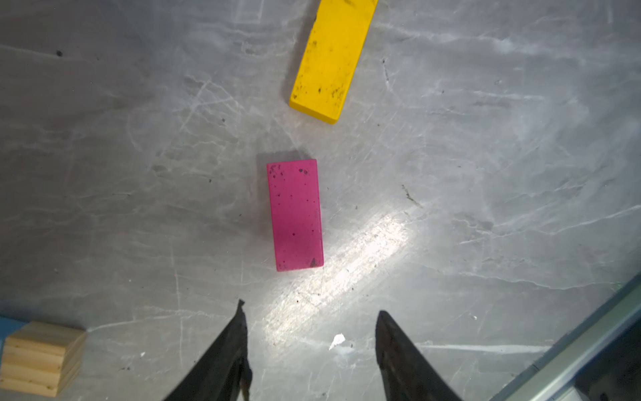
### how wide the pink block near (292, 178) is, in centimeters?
Best guess: 3 cm.

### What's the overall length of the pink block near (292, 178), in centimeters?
Approximately 6 cm.

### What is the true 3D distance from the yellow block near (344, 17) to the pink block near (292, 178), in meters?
It comes to 0.09 m.

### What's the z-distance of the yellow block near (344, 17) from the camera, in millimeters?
It's 123 mm away.

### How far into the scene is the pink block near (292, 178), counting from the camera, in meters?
Roughly 0.13 m.

